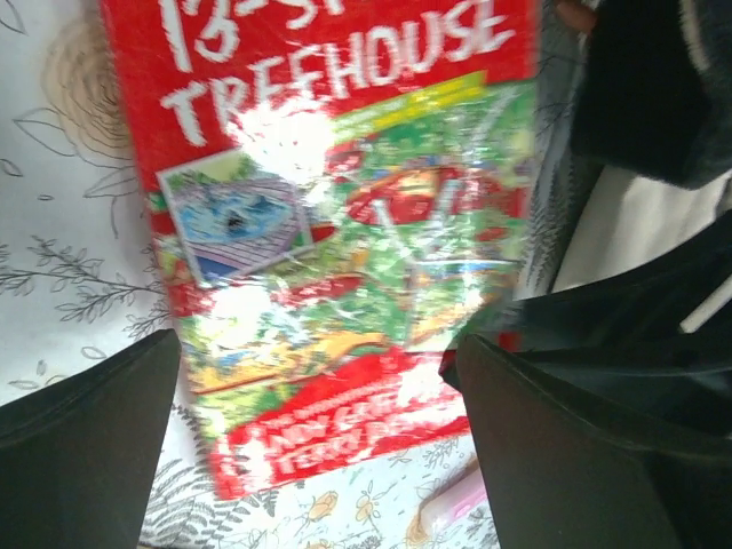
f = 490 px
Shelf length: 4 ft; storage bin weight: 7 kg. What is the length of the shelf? 4 ft
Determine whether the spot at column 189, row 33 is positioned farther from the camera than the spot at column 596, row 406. yes
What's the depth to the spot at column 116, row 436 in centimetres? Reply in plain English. Roughly 9.9 centimeters.
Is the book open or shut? The book is shut, with a cover facing the camera.
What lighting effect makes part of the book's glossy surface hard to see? Bright glare
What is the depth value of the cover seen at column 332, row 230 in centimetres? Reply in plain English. It's 15.8 centimeters away.
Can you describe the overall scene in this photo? A red book with a colourful illustrated cover and white lettering lies on a pale surface printed with flowers and leaves. Dark gripper fingers reach in from the bottom of the view, and there are black and beige items on the right. Part of a pink object shows near the bottom.
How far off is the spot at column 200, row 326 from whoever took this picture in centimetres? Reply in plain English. Somewhere near 15.4 centimeters.
